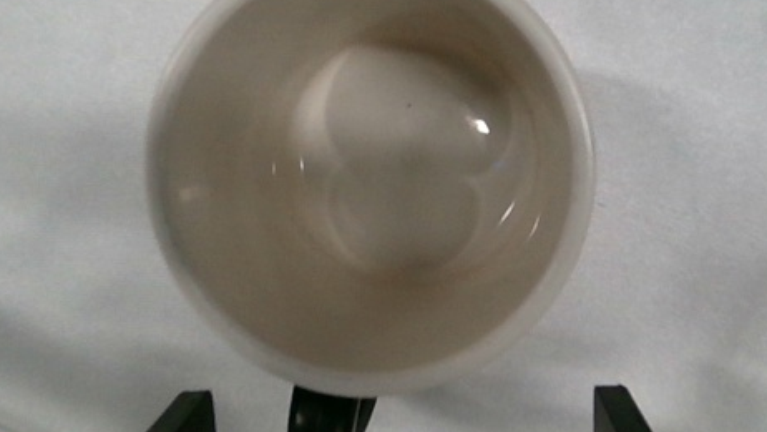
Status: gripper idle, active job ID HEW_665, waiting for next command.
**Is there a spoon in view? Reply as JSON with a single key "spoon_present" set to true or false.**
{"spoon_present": false}

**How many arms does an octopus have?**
An octopus has eight arms.

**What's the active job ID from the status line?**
The active job ID is HEW_665.

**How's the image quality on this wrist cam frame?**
It's a bit soft and grainy, with muted colours.

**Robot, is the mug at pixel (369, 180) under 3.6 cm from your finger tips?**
No.

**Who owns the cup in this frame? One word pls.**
Unknown

